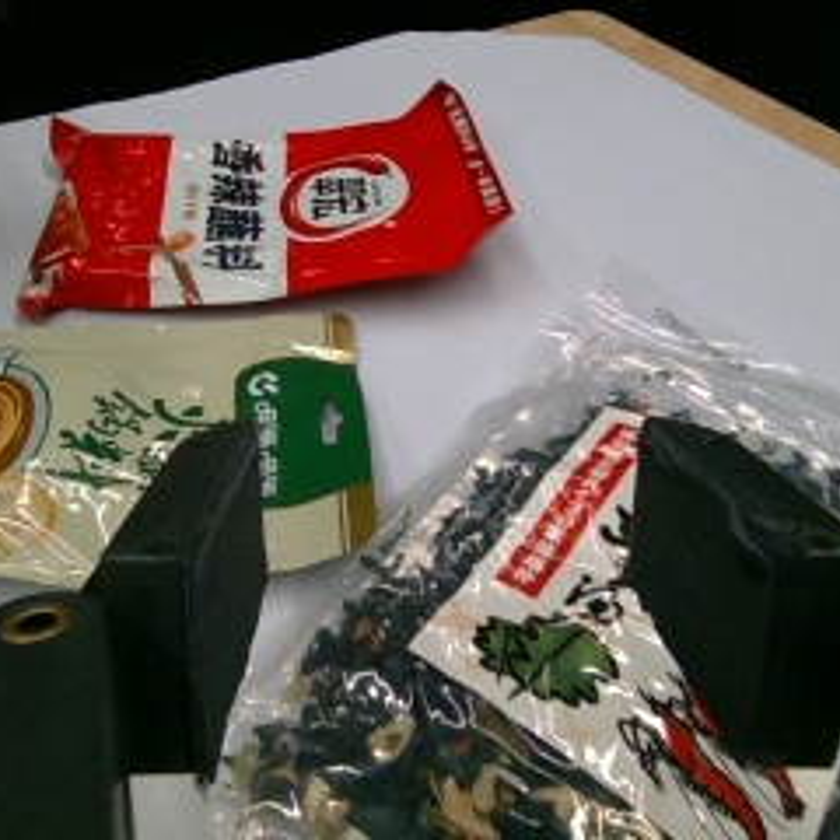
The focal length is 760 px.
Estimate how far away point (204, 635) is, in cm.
7.2
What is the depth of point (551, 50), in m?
0.514
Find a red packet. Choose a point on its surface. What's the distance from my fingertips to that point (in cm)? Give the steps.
Where the fingertips would meet: pixel (444, 465), depth: about 11.2 cm
Red packet: pixel (197, 218), depth: about 35.8 cm
Ahead = object depth - fingertip depth = 35.8 - 11.2 = 24.6 cm
Right of the fingertips: about -9.6 cm
Down from the fingertips: about -10.1 cm
Straight-line distance = sqrt(ahead^2 + right^2 + down^2) = sqrt(24.6^2 + (-9.6)^2 + (-10.1)^2) = 28.3 cm
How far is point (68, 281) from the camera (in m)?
0.319
